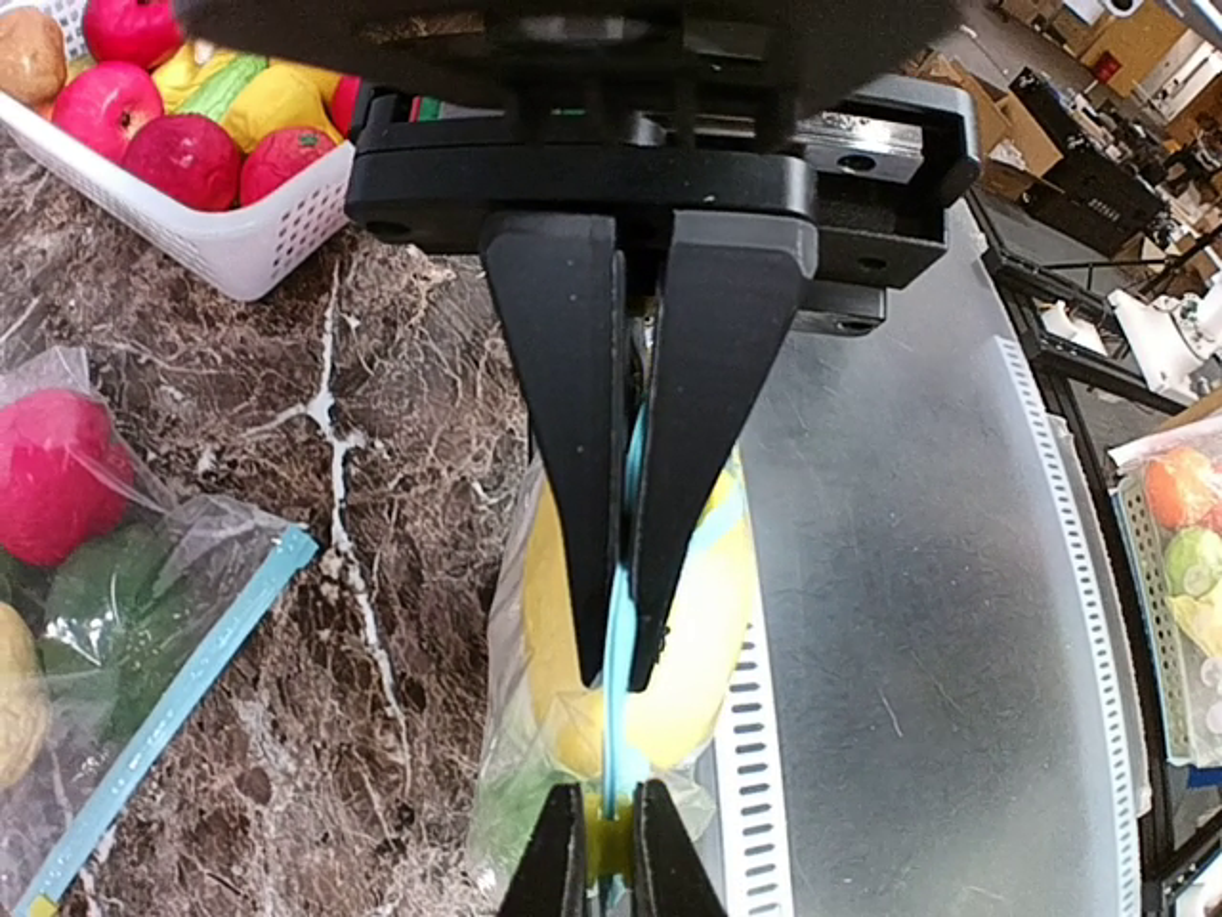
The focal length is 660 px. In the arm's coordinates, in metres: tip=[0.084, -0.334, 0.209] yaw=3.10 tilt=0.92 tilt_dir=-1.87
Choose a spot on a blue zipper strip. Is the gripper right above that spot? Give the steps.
Blue zipper strip: at (617, 742)
Spot straight below the gripper: (610, 808)
Offset right in the image ≈ 0.000 m
Offset up in the image ≈ 0.011 m
Image right, in the arm's axes = (cos(yaw), sin(yaw)) = (cos(3.10), sin(3.10)) = (-0.999, 0.042)
Image up, in the arm's axes = (-sin(yaw), cos(yaw)) = (-0.042, -0.999)
Move = offset right * image right + offset up * image up = 0.000 * (-0.999, 0.042) + 0.011 * (-0.042, -0.999) = (0.000, -0.011) m
Goal = tip + move = (0.084, -0.334) + (0.000, -0.011) = (0.084, -0.345) m
Distance to move = sqrt(0.000^2 + (-0.011)^2) = 0.011 m
Lined up (within 0.02 m)? 0.011 < 0.02, so yes
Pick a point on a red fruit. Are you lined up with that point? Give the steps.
Red fruit: at (46, 469)
Spot straight below the gripper: (610, 808)
Offset right in the image ≈ -0.183 m
Offset up in the image ≈ 0.091 m
Image right, in the arm's axes = (cos(yaw), sin(yaw)) = (cos(3.10), sin(3.10)) = (-0.999, 0.042)
Image up, in the arm's axes = (-sin(yaw), cos(yaw)) = (-0.042, -0.999)
Move = offset right * image right + offset up * image up = -0.183 * (-0.999, 0.042) + 0.091 * (-0.042, -0.999) = (0.179, -0.099) m
Goal = tip + move = (0.084, -0.334) + (0.179, -0.099) = (0.263, -0.433) m
Distance to move = sqrt(0.179^2 + (-0.099)^2) = 0.205 m
Lined up (within 0.02 m)? 0.205 >= 0.02, so no
